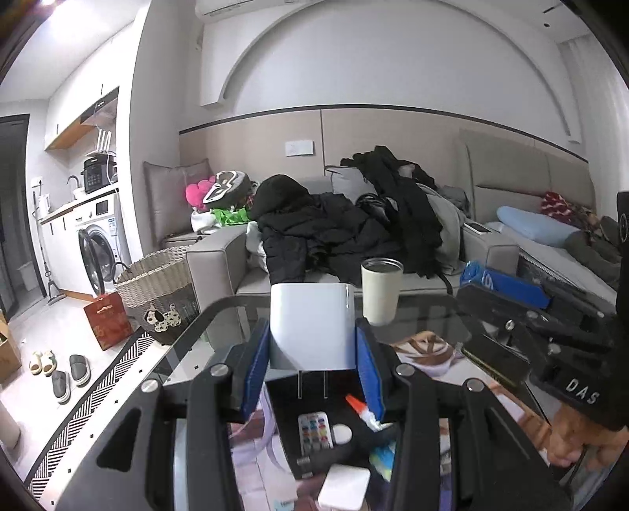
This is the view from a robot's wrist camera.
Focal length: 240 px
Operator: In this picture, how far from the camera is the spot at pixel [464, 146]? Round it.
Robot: Around 116 centimeters
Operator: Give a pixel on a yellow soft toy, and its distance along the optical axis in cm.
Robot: I don't see a yellow soft toy.
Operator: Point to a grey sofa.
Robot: [220, 260]
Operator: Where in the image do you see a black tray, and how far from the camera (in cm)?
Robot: [338, 448], 19 centimeters
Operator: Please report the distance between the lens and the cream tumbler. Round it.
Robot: Around 46 centimeters
